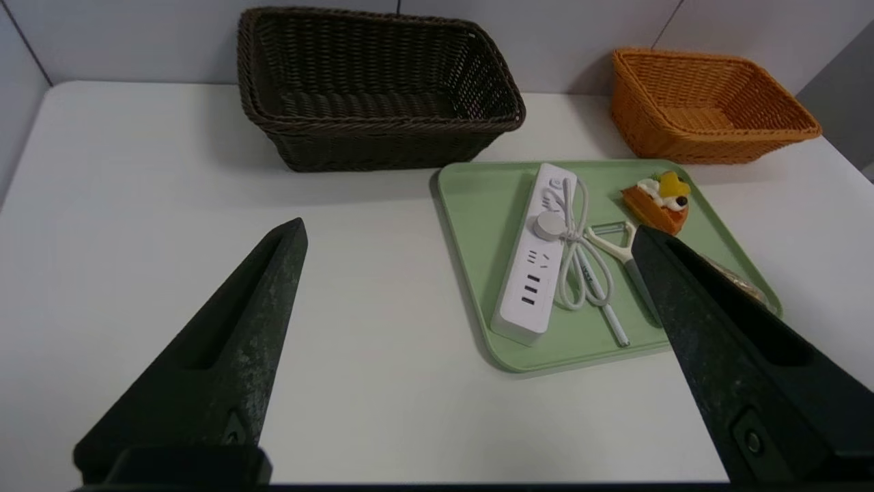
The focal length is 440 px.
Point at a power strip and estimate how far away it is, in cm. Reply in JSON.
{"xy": [520, 318], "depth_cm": 40.9}
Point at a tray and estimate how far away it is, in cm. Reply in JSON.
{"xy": [483, 186], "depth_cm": 54.6}
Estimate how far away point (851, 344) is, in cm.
51.5
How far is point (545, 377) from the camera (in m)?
0.416
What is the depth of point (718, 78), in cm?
72.4
